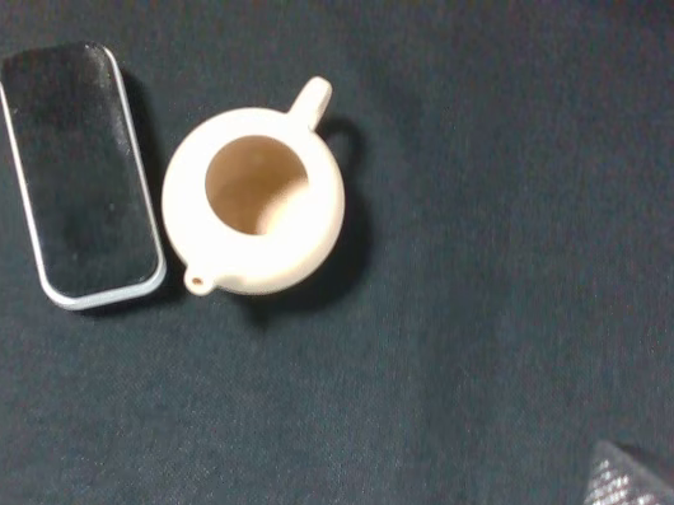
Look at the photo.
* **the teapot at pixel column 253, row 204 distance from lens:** 15.5 in
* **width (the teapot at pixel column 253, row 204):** 3.3 in
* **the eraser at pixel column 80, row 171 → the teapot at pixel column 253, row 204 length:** 3.4 in
